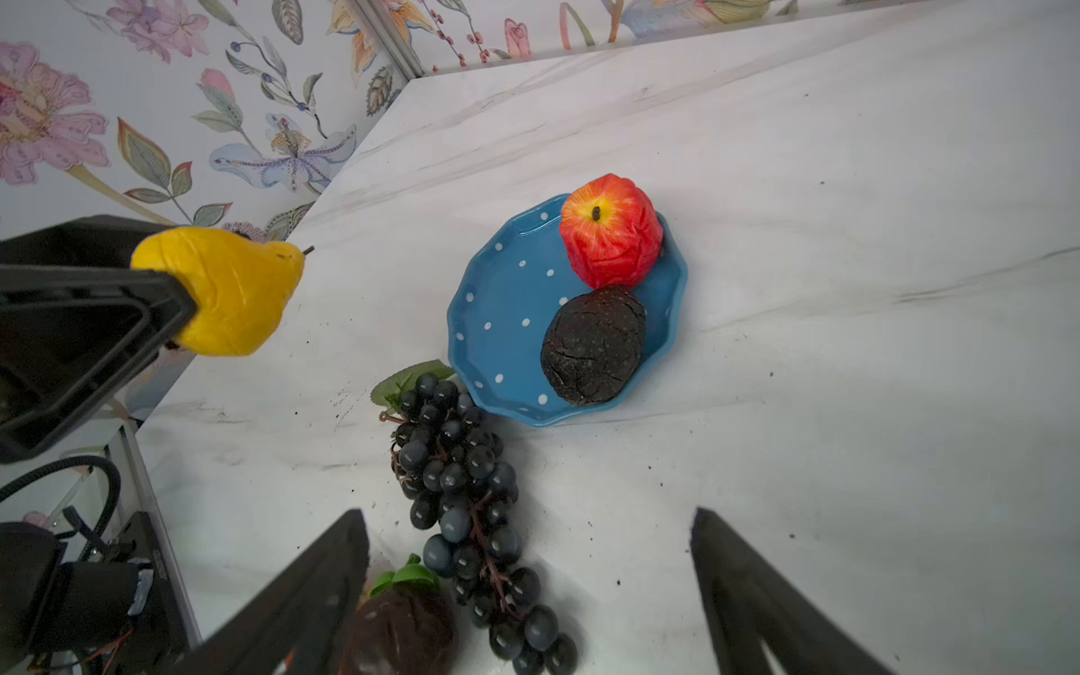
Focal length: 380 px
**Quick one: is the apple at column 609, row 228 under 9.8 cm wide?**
Yep.

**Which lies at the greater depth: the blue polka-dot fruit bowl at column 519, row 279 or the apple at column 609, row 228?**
The blue polka-dot fruit bowl.

